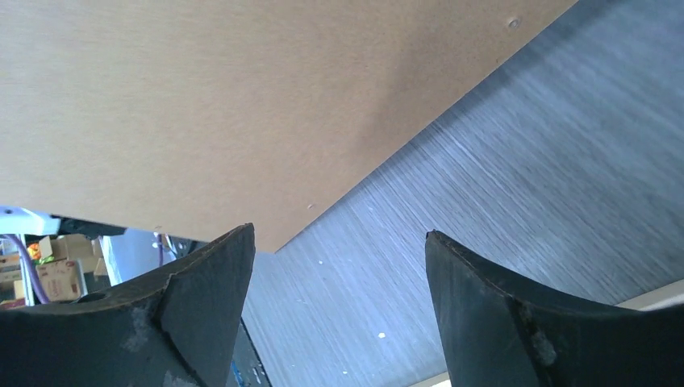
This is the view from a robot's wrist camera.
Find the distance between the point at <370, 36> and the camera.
roughly 0.149 m

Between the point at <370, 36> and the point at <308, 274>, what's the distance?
roughly 0.229 m

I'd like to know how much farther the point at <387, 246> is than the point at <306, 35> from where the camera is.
roughly 0.111 m

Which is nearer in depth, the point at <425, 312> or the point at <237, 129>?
the point at <237, 129>

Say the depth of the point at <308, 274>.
roughly 0.323 m

